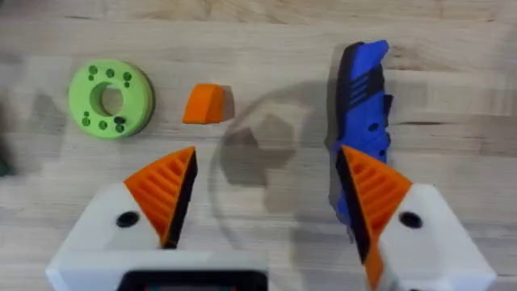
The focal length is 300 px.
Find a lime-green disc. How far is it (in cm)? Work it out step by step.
Location: (102, 73)
Opposite edges: (69, 99), (153, 99)
Size in the image = 153 - 69 = 84 px
Real size ≈ 9.1 cm
Depth = focal length · real size / size in the image = 300 · 9.1 / 84 = 32.5 cm
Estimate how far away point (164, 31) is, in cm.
33.6
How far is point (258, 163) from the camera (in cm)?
34.4
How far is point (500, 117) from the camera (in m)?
0.331
